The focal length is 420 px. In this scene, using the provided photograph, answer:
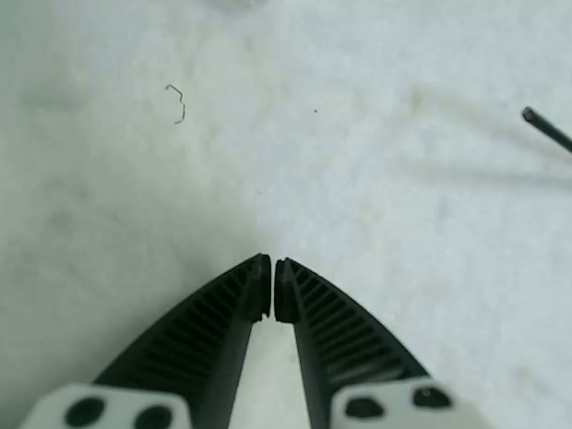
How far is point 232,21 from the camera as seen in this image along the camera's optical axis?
0.481 ft

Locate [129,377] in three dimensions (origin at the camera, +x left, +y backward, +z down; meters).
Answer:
(0.031, -0.084, 0.032)

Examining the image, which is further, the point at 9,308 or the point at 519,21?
the point at 519,21

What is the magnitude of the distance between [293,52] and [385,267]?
0.269ft

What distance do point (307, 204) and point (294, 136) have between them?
0.96 inches

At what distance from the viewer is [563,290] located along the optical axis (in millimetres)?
152

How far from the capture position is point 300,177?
5.66 inches

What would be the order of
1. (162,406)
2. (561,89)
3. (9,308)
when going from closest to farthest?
1. (162,406)
2. (9,308)
3. (561,89)

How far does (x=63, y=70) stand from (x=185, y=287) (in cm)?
8.2

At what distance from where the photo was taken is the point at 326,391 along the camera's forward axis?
0.082 metres

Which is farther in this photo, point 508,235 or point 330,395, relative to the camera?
point 508,235

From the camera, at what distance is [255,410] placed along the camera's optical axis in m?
0.138

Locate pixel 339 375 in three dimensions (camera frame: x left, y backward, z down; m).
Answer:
(-0.011, -0.085, 0.032)

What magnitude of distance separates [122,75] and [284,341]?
0.343ft

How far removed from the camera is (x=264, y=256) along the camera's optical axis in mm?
130

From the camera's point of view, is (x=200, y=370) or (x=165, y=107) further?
(x=165, y=107)

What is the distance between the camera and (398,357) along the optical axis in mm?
89

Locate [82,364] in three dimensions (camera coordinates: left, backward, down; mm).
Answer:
(64, -132, 47)

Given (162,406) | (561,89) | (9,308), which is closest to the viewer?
(162,406)

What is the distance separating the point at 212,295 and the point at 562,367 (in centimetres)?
12.9

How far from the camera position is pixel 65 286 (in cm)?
13.3

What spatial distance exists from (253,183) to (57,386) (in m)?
0.088

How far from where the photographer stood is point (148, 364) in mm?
87
